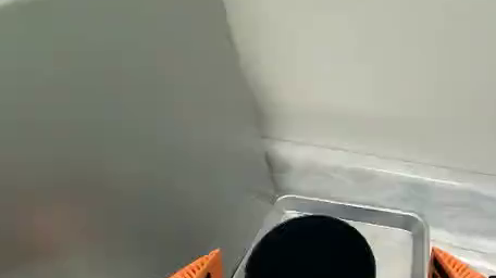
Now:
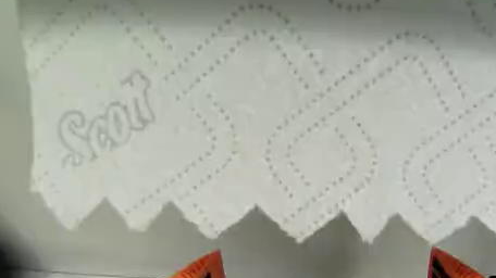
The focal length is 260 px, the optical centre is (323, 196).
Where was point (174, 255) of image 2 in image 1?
[438, 127]
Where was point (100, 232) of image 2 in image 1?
[362, 88]
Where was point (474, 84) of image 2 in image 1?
out of view
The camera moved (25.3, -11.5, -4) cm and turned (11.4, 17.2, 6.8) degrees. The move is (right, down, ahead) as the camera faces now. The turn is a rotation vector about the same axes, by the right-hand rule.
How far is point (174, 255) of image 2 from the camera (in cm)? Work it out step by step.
Same point in image 1: (438, 127)
Lens distortion: small
Without the rotation = (438, 127) rotated by (-11.4, -17.2, -6.8) degrees = (346, 176)
Parallax in x = 346 - 174 = 172 px
Pixels from centre = 346 - 323 = 23 px
Depth = (focal length · move right - pixels from centre · move ahead) / parallax = (260 · 25.3 - 23 · (-4)) / 172 = (6578 - (-92)) / 172 = 6670 / 172 = 38.8 cm
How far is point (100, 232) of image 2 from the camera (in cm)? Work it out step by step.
Same point in image 1: (362, 88)
Lens distortion: small
Without the rotation = (362, 88) rotated by (-11.4, -17.2, -6.8) degrees = (274, 145)
Parallax in x = 274 - 100 = 174 px
Pixels from centre = 274 - 323 = -49 px
Depth = (focal length · move right - pixels from centre · move ahead) / parallax = (260 · 25.3 - (-49) · (-4)) / 174 = (6578 - 196) / 174 = 6382 / 174 = 36.7 cm
